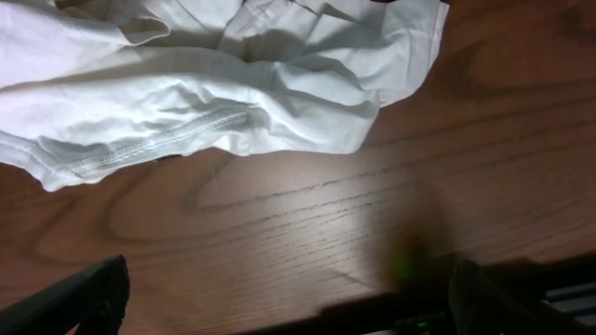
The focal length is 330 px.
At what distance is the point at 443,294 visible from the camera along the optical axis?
11.97 inches

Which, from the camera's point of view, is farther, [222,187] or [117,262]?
[222,187]

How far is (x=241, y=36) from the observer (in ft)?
0.690

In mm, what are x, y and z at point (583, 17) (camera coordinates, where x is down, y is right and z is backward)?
(-97, 184, -214)

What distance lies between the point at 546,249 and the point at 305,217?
0.669 ft

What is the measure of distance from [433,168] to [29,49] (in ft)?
0.870

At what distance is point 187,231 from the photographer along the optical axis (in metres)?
0.302

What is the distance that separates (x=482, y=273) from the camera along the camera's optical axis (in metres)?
0.084

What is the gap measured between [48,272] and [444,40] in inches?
16.94

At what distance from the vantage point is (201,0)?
202 mm

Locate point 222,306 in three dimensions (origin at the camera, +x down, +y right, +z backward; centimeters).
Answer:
(14.2, -7.7, -33.3)

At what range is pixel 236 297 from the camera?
1.071ft

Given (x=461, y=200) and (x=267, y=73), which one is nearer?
(x=267, y=73)

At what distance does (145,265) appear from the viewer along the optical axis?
32.1cm

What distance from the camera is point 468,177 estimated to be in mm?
260

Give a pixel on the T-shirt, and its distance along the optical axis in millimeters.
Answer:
(191, 74), 185 millimeters

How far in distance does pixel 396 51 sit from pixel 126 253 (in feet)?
0.989

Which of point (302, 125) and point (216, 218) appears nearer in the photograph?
point (302, 125)
